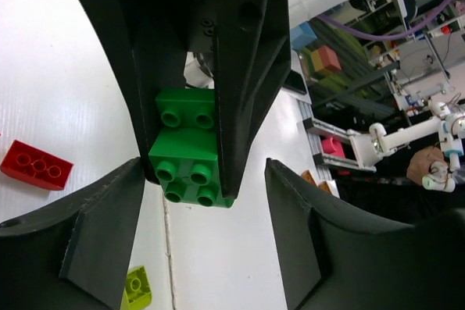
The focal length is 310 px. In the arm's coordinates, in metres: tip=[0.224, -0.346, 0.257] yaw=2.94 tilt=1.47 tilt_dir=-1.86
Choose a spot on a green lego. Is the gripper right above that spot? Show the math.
Green lego: at (182, 155)
Going straight down, the gripper lands at: (203, 166)
Gap right in the image ≈ -0.019 m
Gap up in the image ≈ -0.003 m
Image right, in the arm's axes = (cos(yaw), sin(yaw)) = (cos(2.94), sin(2.94)) = (-0.980, 0.200)
Image up, in the arm's axes = (-sin(yaw), cos(yaw)) = (-0.200, -0.980)
Move = gap right * image right + gap up * image up = -0.019 * (-0.980, 0.200) + (-0.003) * (-0.200, -0.980) = (0.019, -0.001) m
New position = tip + move = (0.224, -0.346) + (0.019, -0.001) = (0.243, -0.347) m
Length of the move = sqrt(0.019^2 + (-0.001)^2) = 0.019 m
Lined up (within 0.02 m)? 0.019 < 0.02, so yes
